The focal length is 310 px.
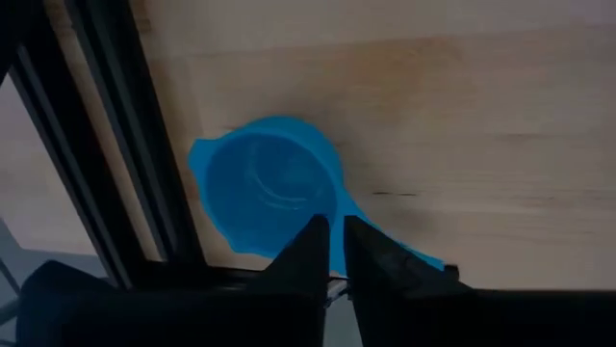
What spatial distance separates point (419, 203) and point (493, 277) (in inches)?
2.81

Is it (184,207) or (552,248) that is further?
(184,207)

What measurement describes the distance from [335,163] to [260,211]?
5.3 cm

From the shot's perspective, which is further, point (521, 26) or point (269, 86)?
point (269, 86)

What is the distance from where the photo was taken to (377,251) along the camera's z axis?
0.251ft

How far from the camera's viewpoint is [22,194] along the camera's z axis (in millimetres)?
254

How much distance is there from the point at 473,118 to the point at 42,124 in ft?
0.826

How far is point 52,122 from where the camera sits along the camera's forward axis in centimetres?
19.2

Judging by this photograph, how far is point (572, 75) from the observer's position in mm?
139

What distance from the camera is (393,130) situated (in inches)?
6.65

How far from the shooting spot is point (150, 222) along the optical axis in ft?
0.725

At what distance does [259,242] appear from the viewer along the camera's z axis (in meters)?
0.170

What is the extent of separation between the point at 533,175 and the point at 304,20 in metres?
0.143

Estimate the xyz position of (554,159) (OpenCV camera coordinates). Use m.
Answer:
(0.124, -0.009, 0.156)

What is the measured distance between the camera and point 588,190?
160mm

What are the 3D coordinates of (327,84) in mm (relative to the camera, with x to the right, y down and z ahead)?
(9, -49, 165)

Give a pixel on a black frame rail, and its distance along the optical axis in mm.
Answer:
[131,145], 197 mm

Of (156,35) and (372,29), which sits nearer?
(372,29)
